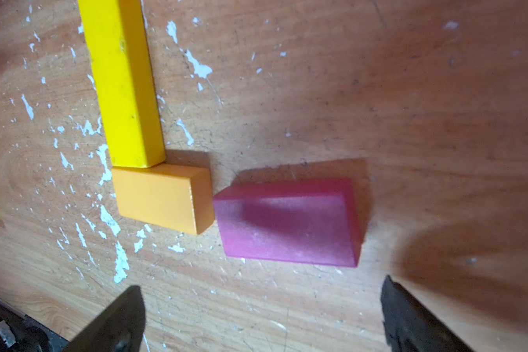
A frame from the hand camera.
[request] Looking at this wrist-camera photo, should the end effector go up or down to be pointed right at the pink block @ column 288, row 221?
[reply] up
[request] How far forward until the jaws are level with the pink block @ column 288, row 221? (in cm)
[reply] 1.9
[request] In the left-right direction, how far is the pink block @ column 288, row 221 from the fingers? (in cm) Use signs: + is left.
[reply] -0.9
